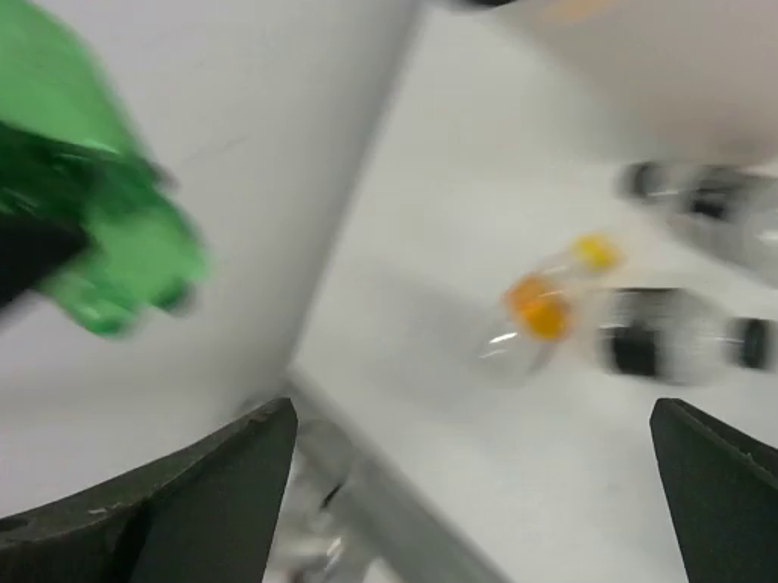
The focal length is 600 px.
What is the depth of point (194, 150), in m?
0.818
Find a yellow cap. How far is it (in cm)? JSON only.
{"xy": [595, 249], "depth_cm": 47.6}
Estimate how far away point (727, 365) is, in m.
0.403
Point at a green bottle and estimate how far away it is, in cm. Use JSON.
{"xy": [70, 162], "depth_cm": 22.0}
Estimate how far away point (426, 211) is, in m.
0.711
